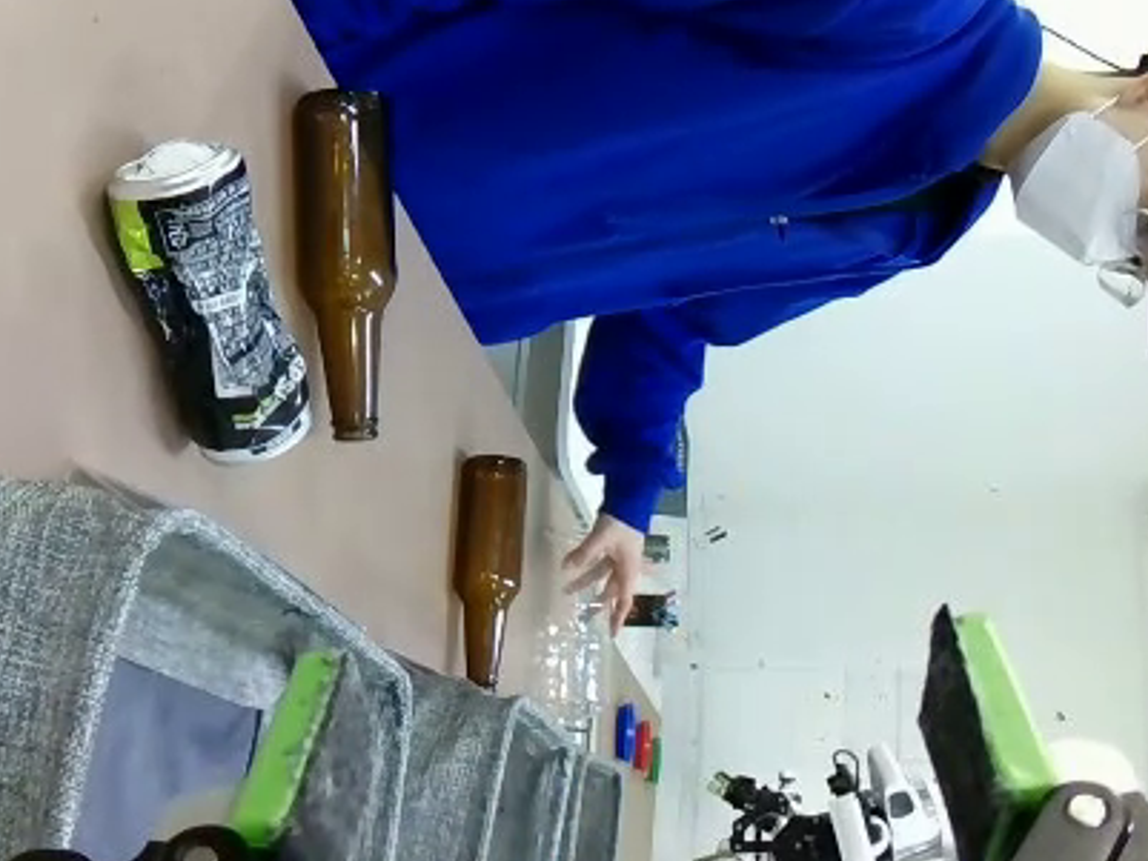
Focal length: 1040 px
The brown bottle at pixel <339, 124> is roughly 5.1 cm across.
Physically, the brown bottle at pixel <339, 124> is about 19.1 cm in length.
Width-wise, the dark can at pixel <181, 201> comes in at 5.4 cm.
